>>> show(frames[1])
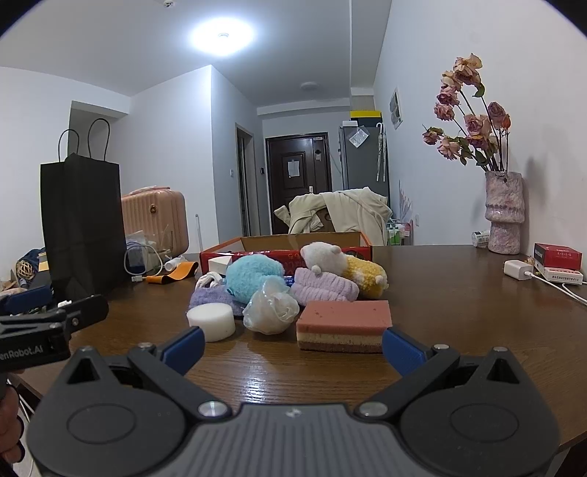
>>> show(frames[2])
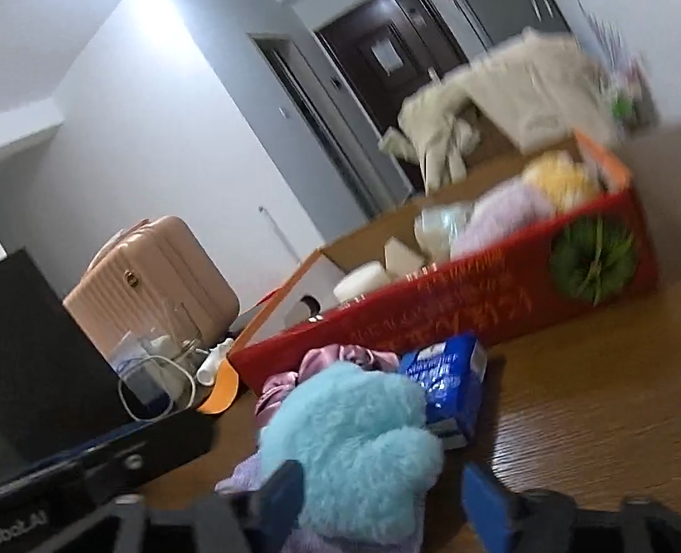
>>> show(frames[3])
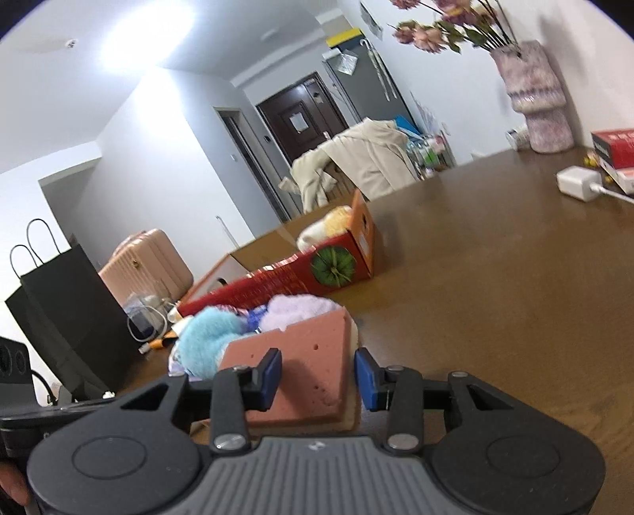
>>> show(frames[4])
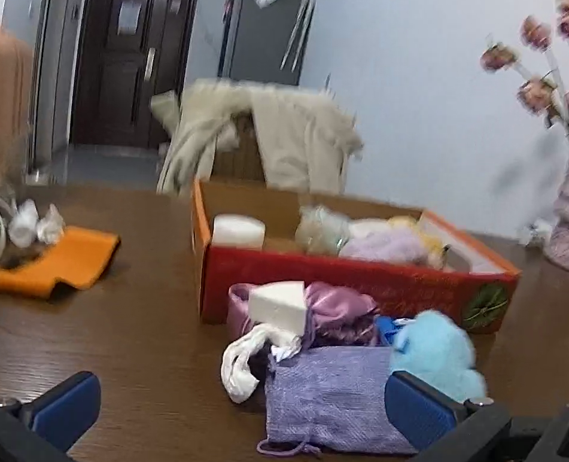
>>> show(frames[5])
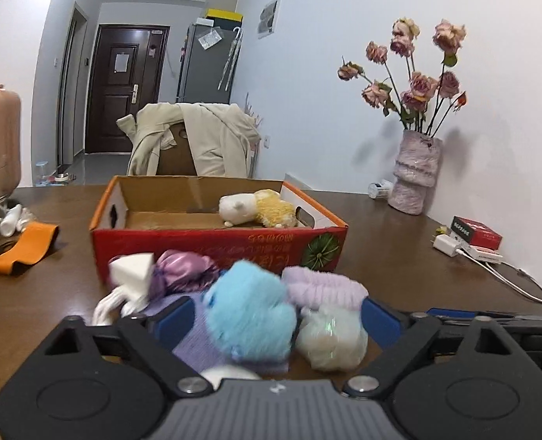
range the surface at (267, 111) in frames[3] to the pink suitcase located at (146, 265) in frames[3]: 4524 mm
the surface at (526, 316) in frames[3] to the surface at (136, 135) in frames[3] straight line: 3654 mm
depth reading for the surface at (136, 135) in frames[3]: 2528 mm
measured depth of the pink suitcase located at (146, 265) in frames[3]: 704 mm
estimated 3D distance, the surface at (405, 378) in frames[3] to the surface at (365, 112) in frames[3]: 3113 mm
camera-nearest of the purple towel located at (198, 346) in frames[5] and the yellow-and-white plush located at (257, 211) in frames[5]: The purple towel
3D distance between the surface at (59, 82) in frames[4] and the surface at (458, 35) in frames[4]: 3744 mm
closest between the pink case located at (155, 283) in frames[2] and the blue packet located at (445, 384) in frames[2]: The blue packet
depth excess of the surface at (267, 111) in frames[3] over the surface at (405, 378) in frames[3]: 4124 mm
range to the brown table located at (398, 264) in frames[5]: 466 mm
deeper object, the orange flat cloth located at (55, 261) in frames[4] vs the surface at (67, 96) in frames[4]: The surface at (67, 96) in frames[4]
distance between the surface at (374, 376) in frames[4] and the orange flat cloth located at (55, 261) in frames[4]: 305 mm
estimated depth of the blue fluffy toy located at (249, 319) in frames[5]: 209 mm
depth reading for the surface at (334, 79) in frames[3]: 2455 mm
